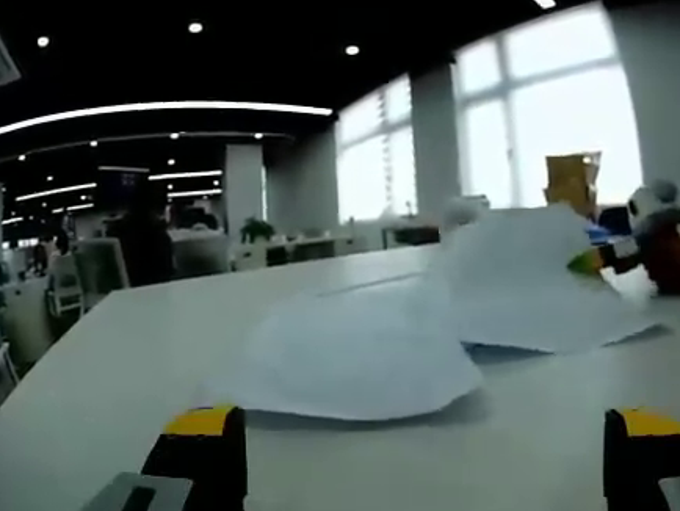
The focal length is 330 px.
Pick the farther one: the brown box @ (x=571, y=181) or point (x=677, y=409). brown box @ (x=571, y=181)
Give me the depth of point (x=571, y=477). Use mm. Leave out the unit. 92
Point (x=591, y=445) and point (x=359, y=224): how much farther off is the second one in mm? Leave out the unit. 4416
